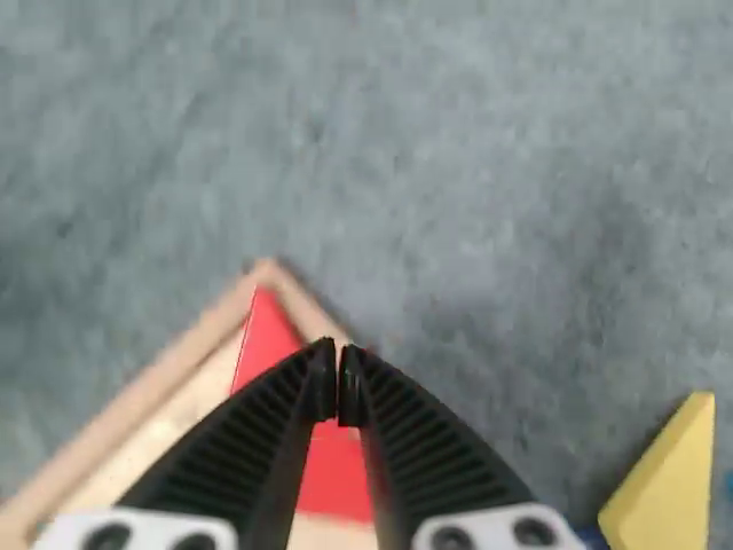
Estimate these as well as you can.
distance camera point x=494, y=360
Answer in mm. roughly 196 mm
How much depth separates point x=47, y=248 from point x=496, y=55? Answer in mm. roughly 28 mm
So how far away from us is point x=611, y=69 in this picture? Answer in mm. roughly 215 mm
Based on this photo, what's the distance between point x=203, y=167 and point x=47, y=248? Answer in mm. roughly 60 mm
